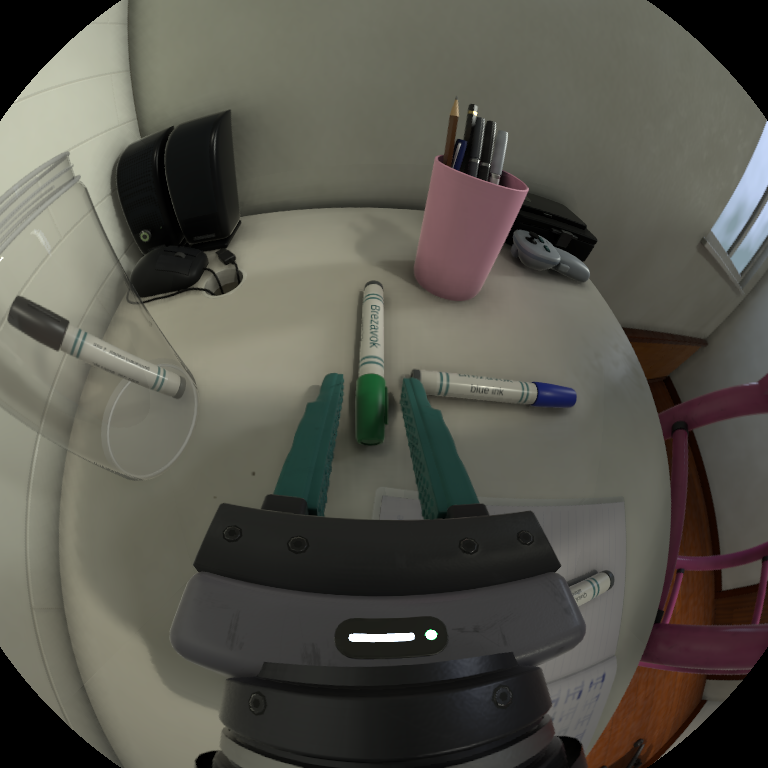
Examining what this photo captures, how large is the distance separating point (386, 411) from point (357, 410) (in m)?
0.018

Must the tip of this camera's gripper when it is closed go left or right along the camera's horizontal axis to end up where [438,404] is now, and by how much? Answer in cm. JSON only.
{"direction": "right", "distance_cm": 4.5}

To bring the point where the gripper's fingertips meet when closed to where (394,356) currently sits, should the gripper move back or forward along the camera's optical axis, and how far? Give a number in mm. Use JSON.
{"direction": "forward", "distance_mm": 42}

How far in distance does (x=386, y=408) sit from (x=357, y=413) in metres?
0.018

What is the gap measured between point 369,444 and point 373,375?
4.3cm

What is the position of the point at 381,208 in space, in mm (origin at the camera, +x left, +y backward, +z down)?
(4, -343, -248)

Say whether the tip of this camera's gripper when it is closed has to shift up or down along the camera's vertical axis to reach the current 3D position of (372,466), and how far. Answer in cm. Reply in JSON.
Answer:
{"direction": "down", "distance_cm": 4.8}

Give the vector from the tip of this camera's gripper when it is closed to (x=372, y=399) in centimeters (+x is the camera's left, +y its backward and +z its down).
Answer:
(0.0, -0.1, 0.7)

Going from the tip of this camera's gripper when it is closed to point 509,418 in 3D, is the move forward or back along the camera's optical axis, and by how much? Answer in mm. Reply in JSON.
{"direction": "forward", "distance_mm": 26}

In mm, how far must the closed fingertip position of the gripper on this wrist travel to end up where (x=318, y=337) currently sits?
73

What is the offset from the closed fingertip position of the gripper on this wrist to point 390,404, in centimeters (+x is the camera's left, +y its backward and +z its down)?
(-1.1, -2.2, 1.1)

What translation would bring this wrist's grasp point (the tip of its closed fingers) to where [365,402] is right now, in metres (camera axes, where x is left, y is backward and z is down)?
(0.004, 0.000, 0.009)

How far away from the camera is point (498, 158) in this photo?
17.0 centimetres

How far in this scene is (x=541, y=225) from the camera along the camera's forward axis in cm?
29.9

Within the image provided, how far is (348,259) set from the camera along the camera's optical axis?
268 mm

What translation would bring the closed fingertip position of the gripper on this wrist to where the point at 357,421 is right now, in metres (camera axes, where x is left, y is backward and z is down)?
(0.009, 0.002, 0.020)

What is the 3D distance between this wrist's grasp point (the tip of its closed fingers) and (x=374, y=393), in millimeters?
4

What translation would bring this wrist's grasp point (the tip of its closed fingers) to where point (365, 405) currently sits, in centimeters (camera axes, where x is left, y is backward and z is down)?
(0.4, 0.1, 1.0)

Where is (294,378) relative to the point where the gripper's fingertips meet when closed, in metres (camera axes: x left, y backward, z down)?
(0.056, -0.023, -0.006)

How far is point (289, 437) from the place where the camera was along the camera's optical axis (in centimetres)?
16.9
